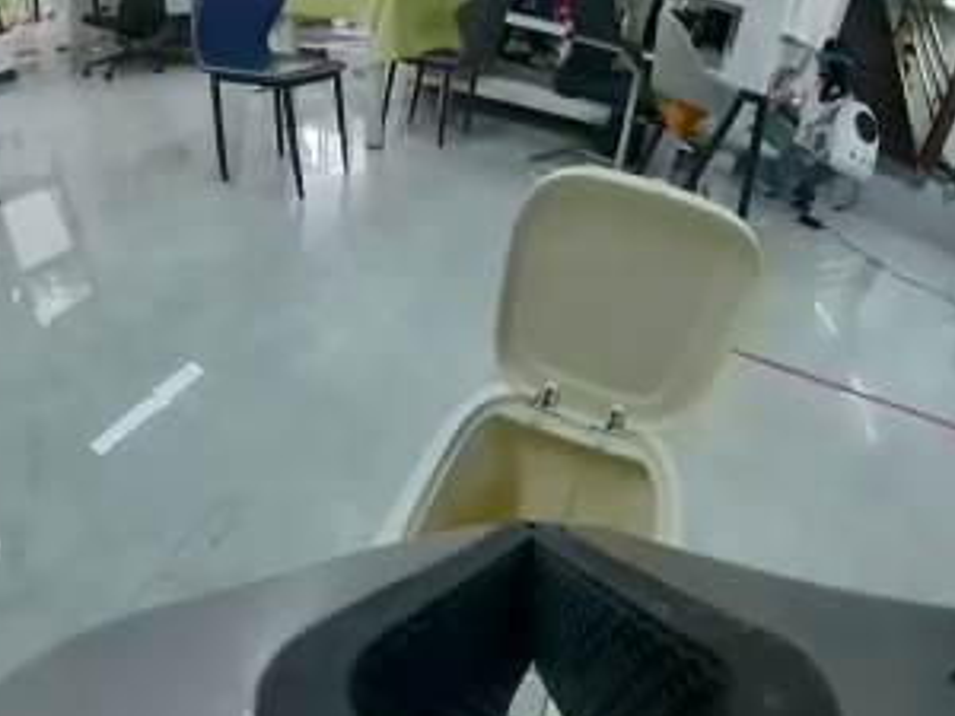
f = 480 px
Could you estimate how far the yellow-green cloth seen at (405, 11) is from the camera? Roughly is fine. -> Approximately 183 cm.
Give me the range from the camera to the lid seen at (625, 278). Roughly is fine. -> Approximately 35 cm.
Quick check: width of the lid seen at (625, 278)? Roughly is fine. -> Approximately 18 cm.
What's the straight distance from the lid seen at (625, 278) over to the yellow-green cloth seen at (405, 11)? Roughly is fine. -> Approximately 198 cm.
